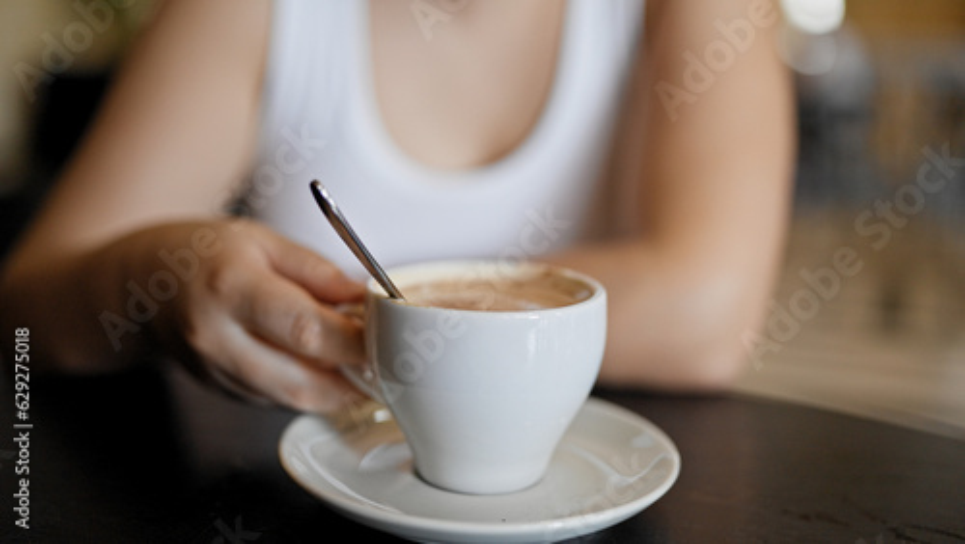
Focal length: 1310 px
The true width of the white coffee cup is 0.094 meters.
The direct distance between the metal spoon @ (352,238) and the white coffee cup @ (485,373) works out to 0.085 meters.
The metal spoon has a depth from the camera of 0.540 meters.
